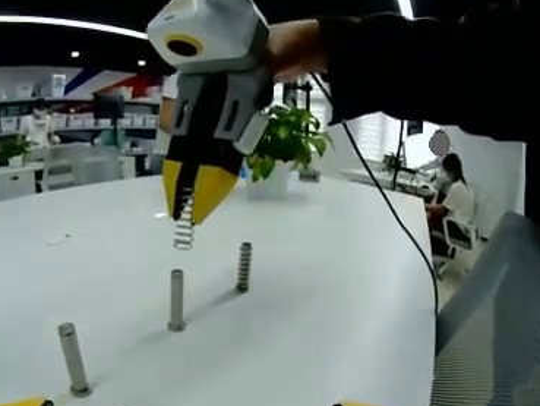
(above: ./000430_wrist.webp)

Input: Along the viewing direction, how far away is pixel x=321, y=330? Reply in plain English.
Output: Pixel x=321, y=330 is at a depth of 29.5 cm.
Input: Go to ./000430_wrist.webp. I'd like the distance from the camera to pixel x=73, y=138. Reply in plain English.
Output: Pixel x=73, y=138 lies at roughly 443.9 cm from the camera.
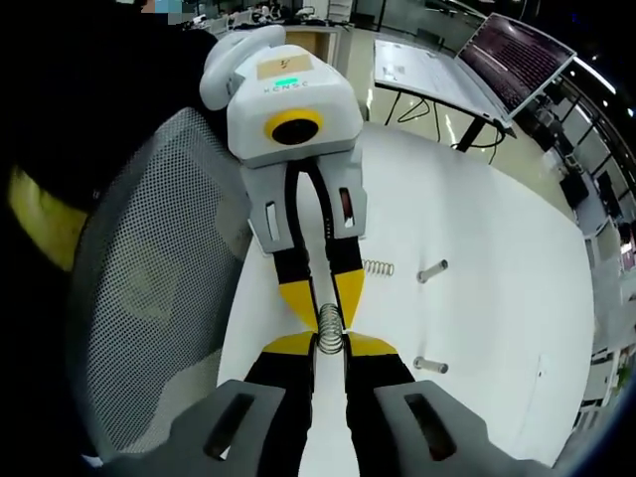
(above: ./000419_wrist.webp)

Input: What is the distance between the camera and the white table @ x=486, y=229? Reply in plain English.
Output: The camera sees the white table @ x=486, y=229 at a depth of 30.6 cm.
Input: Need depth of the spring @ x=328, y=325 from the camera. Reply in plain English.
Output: The z-distance from the camera to the spring @ x=328, y=325 is 12.9 cm.
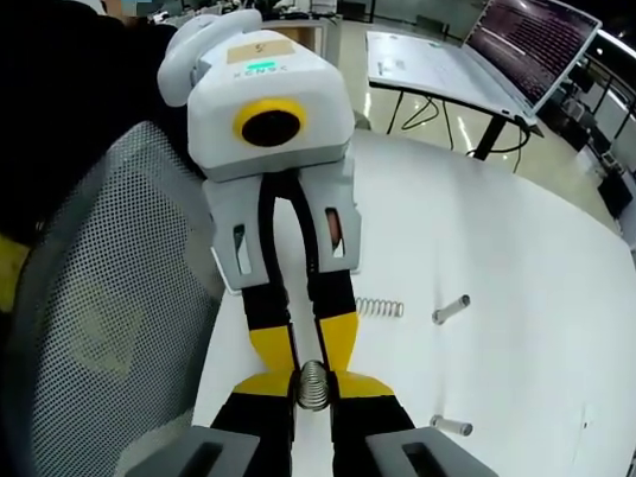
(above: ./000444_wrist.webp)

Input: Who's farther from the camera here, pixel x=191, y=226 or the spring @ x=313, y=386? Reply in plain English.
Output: For pixel x=191, y=226 versus the spring @ x=313, y=386, the deeper object is pixel x=191, y=226.
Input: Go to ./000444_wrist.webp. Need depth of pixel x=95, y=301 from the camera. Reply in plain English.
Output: In camera coordinates, pixel x=95, y=301 has a depth of 13.8 cm.
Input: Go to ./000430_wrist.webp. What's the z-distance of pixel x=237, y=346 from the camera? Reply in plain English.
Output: The z-distance from the camera to pixel x=237, y=346 is 25.2 cm.
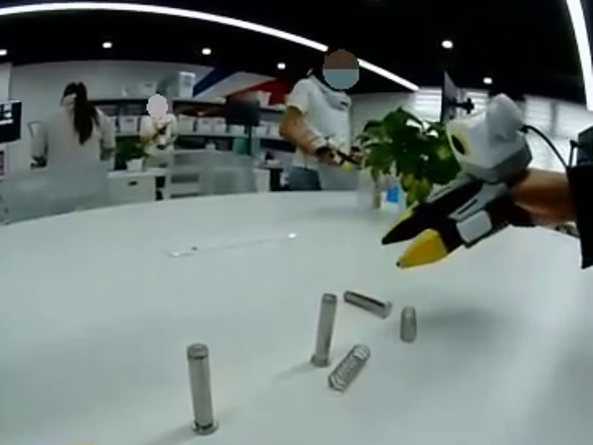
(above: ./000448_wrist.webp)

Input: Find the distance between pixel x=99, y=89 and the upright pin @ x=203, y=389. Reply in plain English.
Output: The direct distance between pixel x=99, y=89 and the upright pin @ x=203, y=389 works out to 581.1 cm.
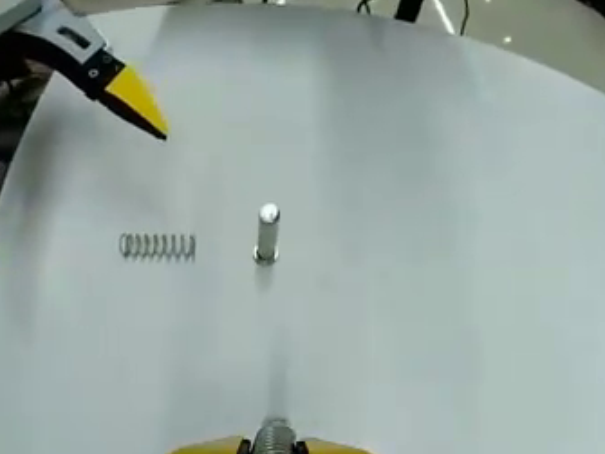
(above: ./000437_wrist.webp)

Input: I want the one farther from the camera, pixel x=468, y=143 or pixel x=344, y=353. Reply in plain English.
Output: From the camera's viewpoint, the farther of pixel x=468, y=143 and pixel x=344, y=353 is pixel x=468, y=143.
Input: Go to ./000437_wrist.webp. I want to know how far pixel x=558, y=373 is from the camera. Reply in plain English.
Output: The picture puts pixel x=558, y=373 at a depth of 24.9 cm.
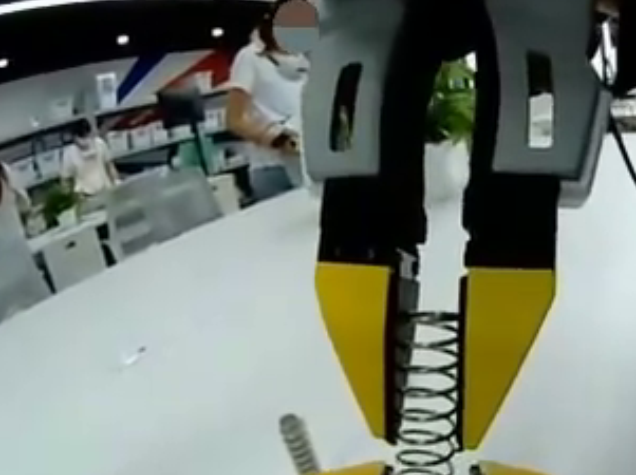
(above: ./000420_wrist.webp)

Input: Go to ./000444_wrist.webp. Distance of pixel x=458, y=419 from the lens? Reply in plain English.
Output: From where the picture was taken, pixel x=458, y=419 is about 18.1 cm away.
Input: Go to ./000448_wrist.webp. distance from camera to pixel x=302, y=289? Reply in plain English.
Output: The camera sees pixel x=302, y=289 at a depth of 42.5 cm.
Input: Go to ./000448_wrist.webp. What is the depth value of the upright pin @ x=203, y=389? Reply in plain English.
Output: Relative to the camera, the upright pin @ x=203, y=389 sits at a depth of 17.3 cm.
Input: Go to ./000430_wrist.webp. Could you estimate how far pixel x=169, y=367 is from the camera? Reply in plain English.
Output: Along the camera's viewing axis, pixel x=169, y=367 is 21.0 cm out.
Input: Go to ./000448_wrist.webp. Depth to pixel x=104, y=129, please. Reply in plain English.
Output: Looking through the camera, pixel x=104, y=129 is about 218.6 cm away.
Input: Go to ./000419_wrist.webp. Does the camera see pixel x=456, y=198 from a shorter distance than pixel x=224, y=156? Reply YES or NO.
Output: NO
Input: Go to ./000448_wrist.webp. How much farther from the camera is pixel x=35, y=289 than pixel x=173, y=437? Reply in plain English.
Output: The depth offset of pixel x=35, y=289 relative to pixel x=173, y=437 is 19.3 cm.
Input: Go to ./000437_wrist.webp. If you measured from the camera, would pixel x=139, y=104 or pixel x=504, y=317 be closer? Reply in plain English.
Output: Comparing how far pixel x=139, y=104 and pixel x=504, y=317 are from the camera, the nearer is pixel x=139, y=104.
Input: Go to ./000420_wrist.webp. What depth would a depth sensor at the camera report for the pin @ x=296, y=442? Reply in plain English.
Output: The distance from the camera to the pin @ x=296, y=442 is 23.8 cm.
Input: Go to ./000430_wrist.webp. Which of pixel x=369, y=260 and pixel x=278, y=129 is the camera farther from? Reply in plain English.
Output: Of pixel x=369, y=260 and pixel x=278, y=129, the more remote from the camera is pixel x=278, y=129.
